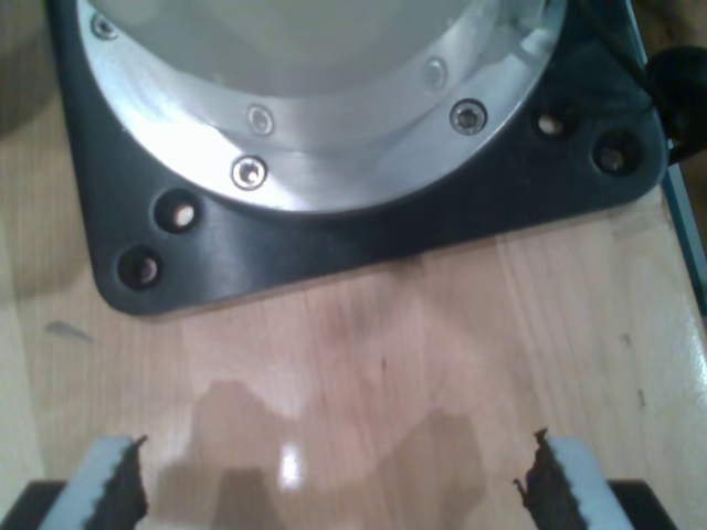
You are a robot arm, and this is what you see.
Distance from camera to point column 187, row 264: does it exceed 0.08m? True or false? True.
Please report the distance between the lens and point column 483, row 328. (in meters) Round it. Approximately 0.17m.
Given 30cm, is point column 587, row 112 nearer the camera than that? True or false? True.
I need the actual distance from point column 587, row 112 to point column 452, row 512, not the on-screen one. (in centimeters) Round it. Approximately 10cm.
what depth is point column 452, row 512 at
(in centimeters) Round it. Approximately 16cm.
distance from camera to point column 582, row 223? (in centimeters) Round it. Approximately 17cm.
